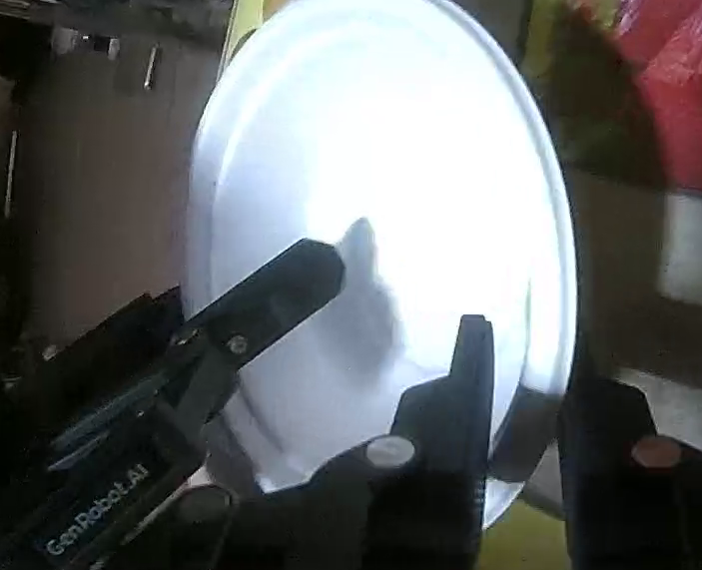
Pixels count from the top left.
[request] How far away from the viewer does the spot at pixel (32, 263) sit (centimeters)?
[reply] 421.0 cm
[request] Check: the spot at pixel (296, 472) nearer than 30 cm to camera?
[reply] yes
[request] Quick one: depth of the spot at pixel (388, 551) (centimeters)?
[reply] 7.5 cm
